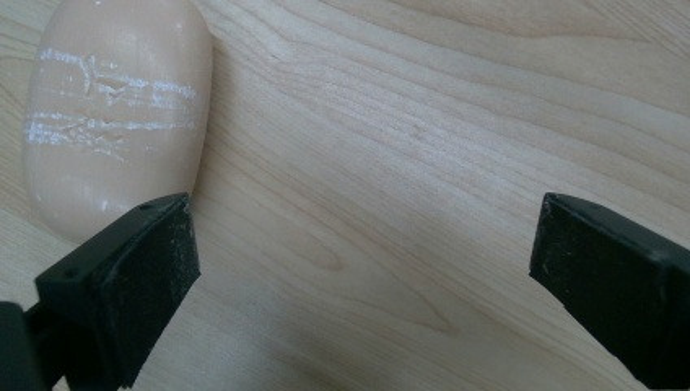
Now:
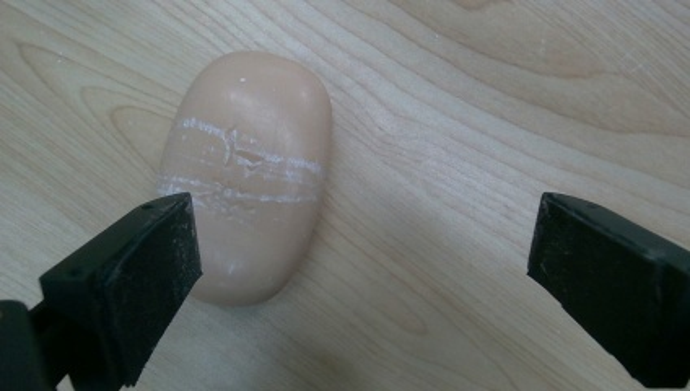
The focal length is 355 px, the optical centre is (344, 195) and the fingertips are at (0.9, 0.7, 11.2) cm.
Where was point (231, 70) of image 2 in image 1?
out of view
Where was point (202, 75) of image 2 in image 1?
[60, 6]
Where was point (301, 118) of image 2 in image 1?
[166, 38]
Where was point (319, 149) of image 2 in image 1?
[191, 71]
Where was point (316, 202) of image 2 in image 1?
[195, 130]
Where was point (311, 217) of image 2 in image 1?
[191, 146]
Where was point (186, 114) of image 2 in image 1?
[43, 47]
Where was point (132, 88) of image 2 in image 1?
[9, 37]
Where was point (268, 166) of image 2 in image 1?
[132, 92]
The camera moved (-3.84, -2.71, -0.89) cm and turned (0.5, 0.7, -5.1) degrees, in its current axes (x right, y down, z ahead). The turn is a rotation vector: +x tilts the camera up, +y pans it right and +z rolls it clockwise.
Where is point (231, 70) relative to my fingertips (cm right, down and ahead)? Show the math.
In image 1: out of view, so can't triangulate
Depth by eye ≈ 12.0 cm
Right of the camera = (x - centre x) × depth / focal length = (231 - 344) × 12.0 / 355 = -3.8 cm
Down from the camera = (y - centre y) × depth / focal length = (70 - 195) × 12.0 / 355 = -4.2 cm
From the fingertips = (right, down, depth) - fingertips = (-3.8, -4.2, 12.0) - (0.9, 0.7, 11.2) = (-4.7, -4.9, 0.8) cm
Between the fingers? no
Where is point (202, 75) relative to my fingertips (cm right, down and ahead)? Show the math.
In image 1: (60, 6)
Lens distortion: small
Corrected for the turn = (60, 6) rotated by (-0.5, -0.7, 5.1) degrees = (72, -17)
Shift in x = 72 - 202 = -130 px
Pixels from centre = 72 - 344 = -272 px
Depth = (focal length × move right - pixels from centre × move ahead) / shift = (355 × (-3.84) - (-272) × (-0.89)) / (-130) = (-1363.2 - 242.08) / (-130) = -1605.28 / (-130) = 12.3 cm
Right of the camera = (x - centre x) × depth / focal length = (202 - 344) × 12.3 / 355 = -4.9 cm
Down from the camera = (y - centre y) × depth / focal length = (75 - 195) × 12.3 / 355 = -4.2 cm
From the fingertips = (right, down, depth) - fingertips = (-4.9, -4.2, 12.3) - (0.9, 0.7, 11.2) = (-5.8, -4.9, 1.1) cm
Between the fingers? no
